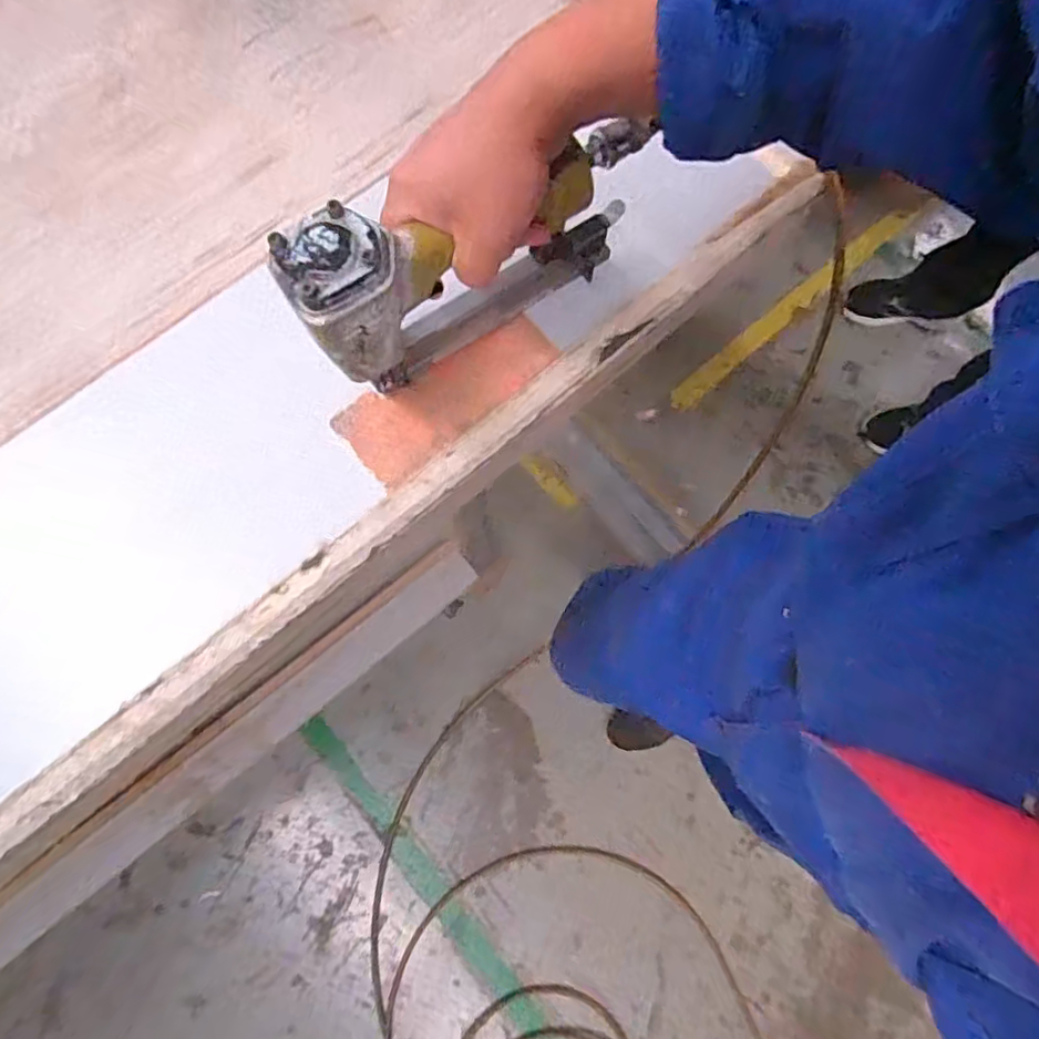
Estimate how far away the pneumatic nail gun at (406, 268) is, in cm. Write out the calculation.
Opposite edges: (300, 322), (658, 127)
Real span ~ 26.4 cm
Span in pixels = sqrt((658 - 300)**2 + (322 - 127)**2) = 408 px
Focal length ~ 670 px
Depth = focal length * real span / span in pixels = 670 * 26.4 / 408 = 43.4 cm
